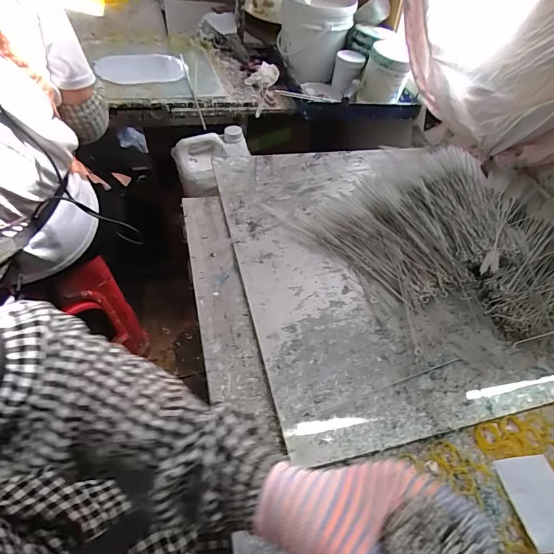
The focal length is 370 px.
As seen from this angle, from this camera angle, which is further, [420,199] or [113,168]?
[113,168]

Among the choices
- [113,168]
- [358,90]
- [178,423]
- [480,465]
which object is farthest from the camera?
[113,168]

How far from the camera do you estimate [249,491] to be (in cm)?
24.7

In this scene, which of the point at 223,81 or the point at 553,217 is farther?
the point at 223,81

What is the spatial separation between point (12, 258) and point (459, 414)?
71.8 centimetres

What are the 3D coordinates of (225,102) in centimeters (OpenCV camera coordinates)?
(-12.2, -41.4, 88.5)

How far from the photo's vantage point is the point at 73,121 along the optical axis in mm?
660

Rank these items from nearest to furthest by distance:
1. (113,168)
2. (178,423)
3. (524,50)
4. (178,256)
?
(178,423) < (524,50) < (178,256) < (113,168)

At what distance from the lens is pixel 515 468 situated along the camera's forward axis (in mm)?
442

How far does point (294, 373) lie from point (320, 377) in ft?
0.113

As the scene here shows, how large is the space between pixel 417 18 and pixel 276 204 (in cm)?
53.0

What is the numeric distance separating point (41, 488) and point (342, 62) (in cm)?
98.6

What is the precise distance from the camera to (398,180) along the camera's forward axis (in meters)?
0.673

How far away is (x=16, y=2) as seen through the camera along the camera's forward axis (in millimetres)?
468

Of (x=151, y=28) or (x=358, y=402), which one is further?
(x=151, y=28)

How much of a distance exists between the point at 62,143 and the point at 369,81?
2.252 feet

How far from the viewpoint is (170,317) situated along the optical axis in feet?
4.340

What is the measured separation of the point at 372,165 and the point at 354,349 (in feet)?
1.453

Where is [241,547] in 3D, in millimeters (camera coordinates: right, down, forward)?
(-35, 266, 368)

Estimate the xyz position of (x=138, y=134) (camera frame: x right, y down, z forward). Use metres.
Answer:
(-0.556, -0.575, 1.506)

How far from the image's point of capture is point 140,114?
2.864 ft

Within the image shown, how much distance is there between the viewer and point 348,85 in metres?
0.909

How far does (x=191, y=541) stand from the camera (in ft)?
1.441
